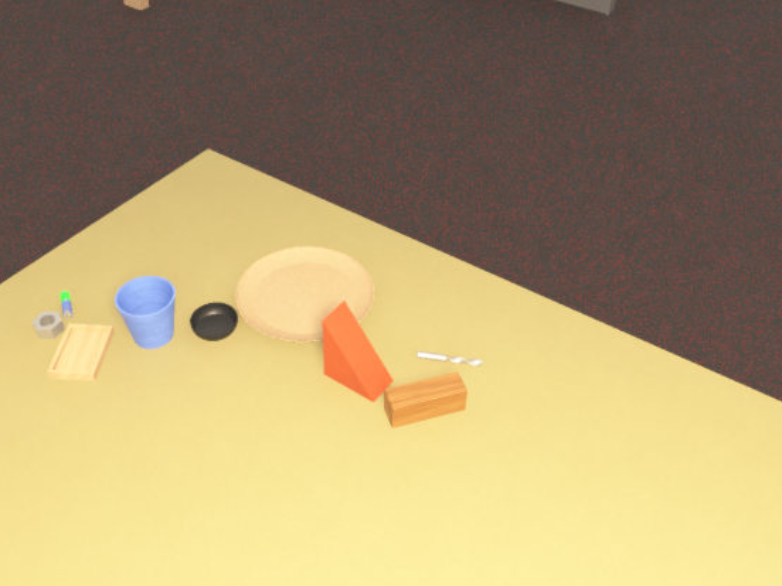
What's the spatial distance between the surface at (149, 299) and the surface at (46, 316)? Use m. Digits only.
0.160
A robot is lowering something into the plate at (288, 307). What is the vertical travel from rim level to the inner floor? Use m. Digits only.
0.012
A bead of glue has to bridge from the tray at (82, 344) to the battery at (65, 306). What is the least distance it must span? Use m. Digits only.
0.025
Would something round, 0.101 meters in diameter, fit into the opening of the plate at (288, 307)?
yes
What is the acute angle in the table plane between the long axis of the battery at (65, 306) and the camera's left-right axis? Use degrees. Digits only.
67
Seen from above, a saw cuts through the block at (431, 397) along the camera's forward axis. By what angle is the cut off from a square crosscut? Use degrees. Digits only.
19
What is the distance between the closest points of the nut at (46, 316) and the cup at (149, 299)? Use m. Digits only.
0.102
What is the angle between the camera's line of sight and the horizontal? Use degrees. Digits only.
43
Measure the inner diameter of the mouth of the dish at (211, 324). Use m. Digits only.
0.070
